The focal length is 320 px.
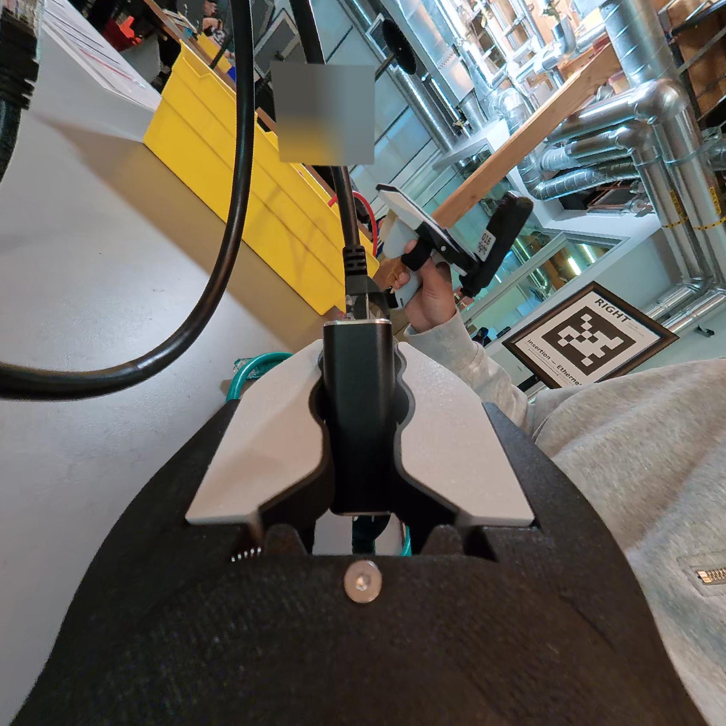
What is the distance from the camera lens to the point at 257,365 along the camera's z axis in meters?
0.200

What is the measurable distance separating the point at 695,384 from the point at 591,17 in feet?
10.711

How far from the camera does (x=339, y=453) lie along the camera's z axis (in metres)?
0.094

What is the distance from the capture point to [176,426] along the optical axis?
150 mm

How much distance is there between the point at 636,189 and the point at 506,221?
3488 mm

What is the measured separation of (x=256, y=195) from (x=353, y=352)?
13.50 inches

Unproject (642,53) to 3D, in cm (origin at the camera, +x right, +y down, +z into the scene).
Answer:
(169.6, -188.0, 191.1)

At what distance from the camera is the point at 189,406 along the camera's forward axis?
16.4 centimetres

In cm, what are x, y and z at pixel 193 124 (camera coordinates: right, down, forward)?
(-17.6, -24.8, 33.4)

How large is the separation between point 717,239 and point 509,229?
295.1 cm

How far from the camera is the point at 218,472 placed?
72mm

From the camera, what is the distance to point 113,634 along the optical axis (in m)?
0.048

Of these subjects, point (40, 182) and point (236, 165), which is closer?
point (236, 165)

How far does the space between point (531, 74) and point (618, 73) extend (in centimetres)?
83.7

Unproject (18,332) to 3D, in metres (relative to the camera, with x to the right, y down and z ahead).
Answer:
(-0.133, -0.012, 0.126)

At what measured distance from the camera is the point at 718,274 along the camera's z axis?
7.602 ft

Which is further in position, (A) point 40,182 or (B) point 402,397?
(A) point 40,182

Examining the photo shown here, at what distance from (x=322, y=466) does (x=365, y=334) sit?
4.0 cm

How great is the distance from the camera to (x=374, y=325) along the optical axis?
0.311 feet

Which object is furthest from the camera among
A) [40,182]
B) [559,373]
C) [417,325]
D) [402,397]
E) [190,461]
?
[559,373]

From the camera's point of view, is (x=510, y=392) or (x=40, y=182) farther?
(x=510, y=392)

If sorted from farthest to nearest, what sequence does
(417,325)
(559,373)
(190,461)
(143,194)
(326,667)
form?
(559,373) → (417,325) → (143,194) → (190,461) → (326,667)

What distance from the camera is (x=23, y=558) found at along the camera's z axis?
3.45 inches
